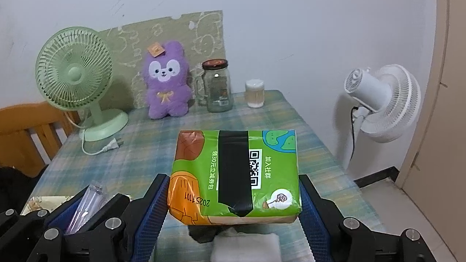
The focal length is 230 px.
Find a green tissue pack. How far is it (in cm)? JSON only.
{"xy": [235, 174], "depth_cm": 11.5}
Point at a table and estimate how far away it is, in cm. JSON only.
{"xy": [270, 118], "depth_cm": 59.8}
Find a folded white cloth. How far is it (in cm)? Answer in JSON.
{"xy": [246, 258], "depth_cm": 24.7}
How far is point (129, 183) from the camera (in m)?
0.413
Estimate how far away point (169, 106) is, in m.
0.625
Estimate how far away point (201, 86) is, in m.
0.728
